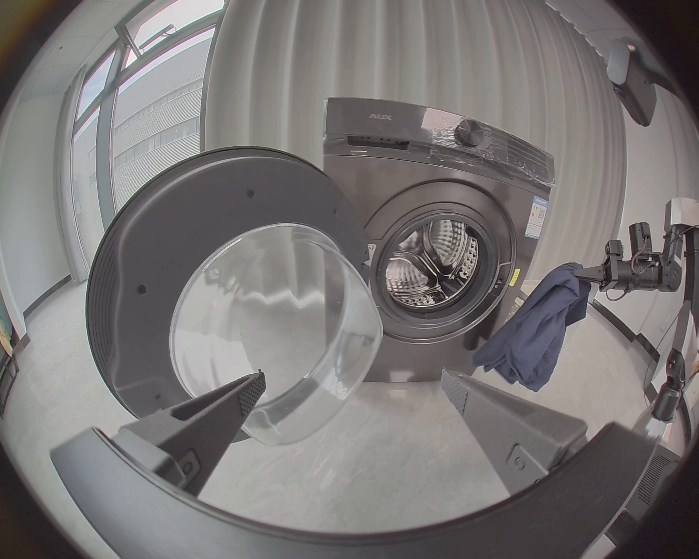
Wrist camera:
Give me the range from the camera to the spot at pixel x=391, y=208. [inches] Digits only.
15.1
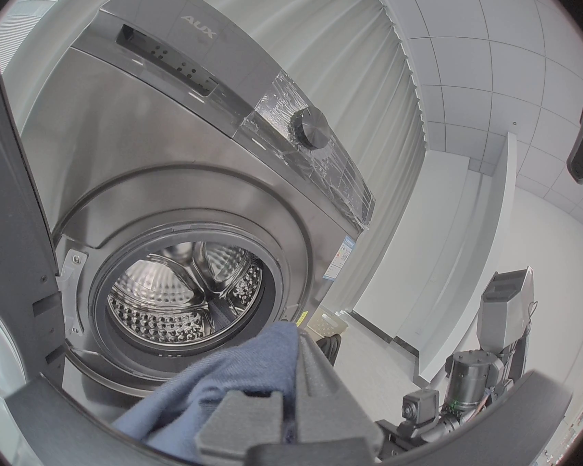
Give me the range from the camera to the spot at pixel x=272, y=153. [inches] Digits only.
8.2
